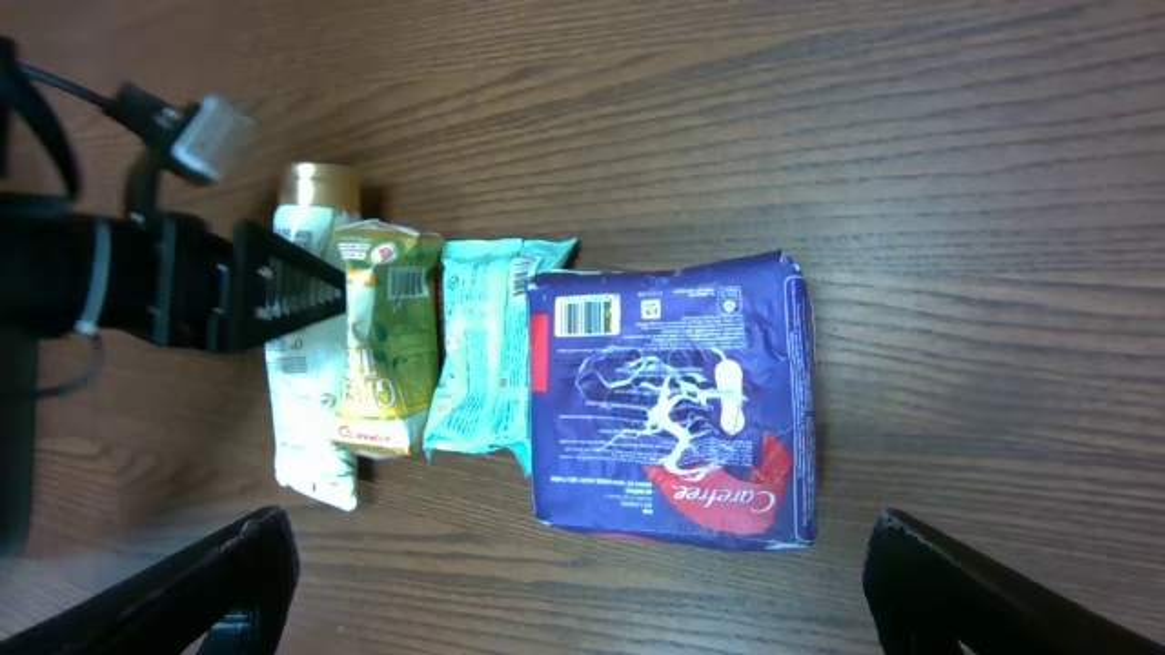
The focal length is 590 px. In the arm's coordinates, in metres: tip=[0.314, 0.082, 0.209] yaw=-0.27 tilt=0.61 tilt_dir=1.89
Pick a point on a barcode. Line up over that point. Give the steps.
Barcode: at (585, 312)
Going straight down, the gripper lands at: (719, 433)
Error right in the picture: about -0.062 m
Error up in the picture: about 0.054 m
Picture right, in the arm's axes = (cos(yaw), sin(yaw)) = (cos(-0.27), sin(-0.27)) = (0.964, -0.267)
Picture up, in the arm's axes = (-sin(yaw), cos(yaw)) = (0.267, 0.964)
Move = error right * picture right + error up * picture up = -0.062 * (0.964, -0.267) + 0.054 * (0.267, 0.964) = (-0.045, 0.069) m
New position = tip + move = (0.314, 0.082) + (-0.045, 0.069) = (0.269, 0.151) m
Distance to move = sqrt((-0.045)^2 + 0.069^2) = 0.082 m
Lined up before moving (within 0.02 m)? 0.082 >= 0.02, so no
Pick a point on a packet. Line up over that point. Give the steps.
Packet: at (479, 415)
Going straight down, the gripper lands at: (719, 433)
Error right in the picture: about -0.133 m
Error up in the picture: about 0.001 m
Picture right, in the arm's axes = (cos(yaw), sin(yaw)) = (cos(-0.27), sin(-0.27)) = (0.964, -0.267)
Picture up, in the arm's axes = (-sin(yaw), cos(yaw)) = (0.267, 0.964)
Move = error right * picture right + error up * picture up = -0.133 * (0.964, -0.267) + 0.001 * (0.267, 0.964) = (-0.128, 0.036) m
New position = tip + move = (0.314, 0.082) + (-0.128, 0.036) = (0.186, 0.118) m
Distance to move = sqrt((-0.128)^2 + 0.036^2) = 0.133 m
Lined up before moving (within 0.02 m)? 0.133 >= 0.02, so no
